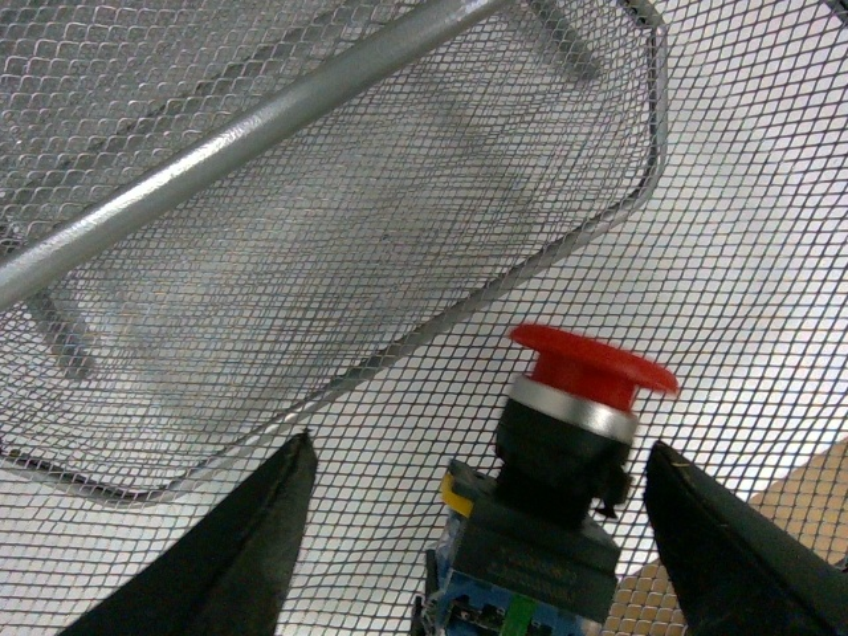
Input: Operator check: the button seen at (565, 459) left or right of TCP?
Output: Right
